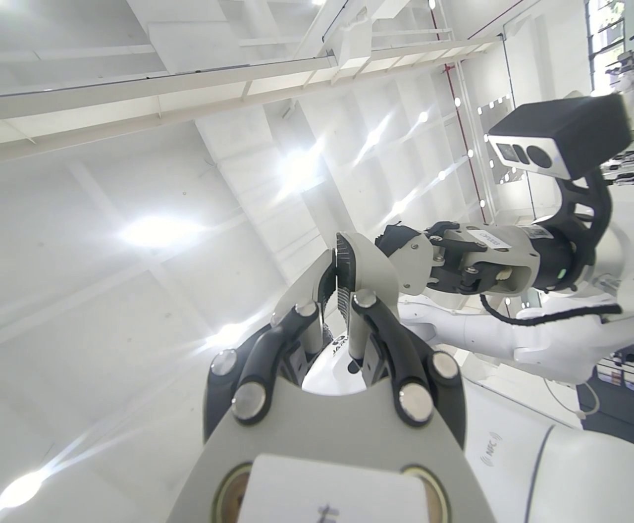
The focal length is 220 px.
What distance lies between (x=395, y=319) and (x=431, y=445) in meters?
0.034

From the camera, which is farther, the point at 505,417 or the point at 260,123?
the point at 260,123

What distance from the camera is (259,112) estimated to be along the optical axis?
4539mm

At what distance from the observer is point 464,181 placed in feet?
22.434

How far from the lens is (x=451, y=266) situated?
6.84 inches

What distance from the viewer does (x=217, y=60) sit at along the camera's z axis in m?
3.667

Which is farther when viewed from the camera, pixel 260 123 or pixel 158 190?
pixel 260 123

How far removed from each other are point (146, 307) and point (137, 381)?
107.1 centimetres

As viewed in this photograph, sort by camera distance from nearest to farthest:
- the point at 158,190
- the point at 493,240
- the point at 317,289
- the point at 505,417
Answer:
the point at 317,289 < the point at 493,240 < the point at 505,417 < the point at 158,190

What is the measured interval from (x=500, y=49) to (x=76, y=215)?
9.258 meters

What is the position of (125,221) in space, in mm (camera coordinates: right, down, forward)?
(-3454, -376, 3615)

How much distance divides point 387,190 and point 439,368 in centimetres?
599.4

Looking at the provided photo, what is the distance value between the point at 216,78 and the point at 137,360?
15.032 ft

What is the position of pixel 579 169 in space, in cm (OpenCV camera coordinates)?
(13.3, -4.1, 12.1)

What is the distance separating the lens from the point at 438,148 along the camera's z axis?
20.960 feet

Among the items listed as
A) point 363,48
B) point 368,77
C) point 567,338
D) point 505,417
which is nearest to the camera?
point 505,417

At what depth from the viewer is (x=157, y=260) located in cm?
378.1

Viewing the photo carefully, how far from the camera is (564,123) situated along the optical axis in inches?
4.48

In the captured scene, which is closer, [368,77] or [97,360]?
[97,360]

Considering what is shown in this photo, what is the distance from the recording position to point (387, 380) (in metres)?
0.063

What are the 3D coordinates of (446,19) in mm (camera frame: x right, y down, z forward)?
(2892, -5919, 5806)

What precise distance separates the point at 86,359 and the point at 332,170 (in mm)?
5188

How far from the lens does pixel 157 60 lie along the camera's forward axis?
3247 mm
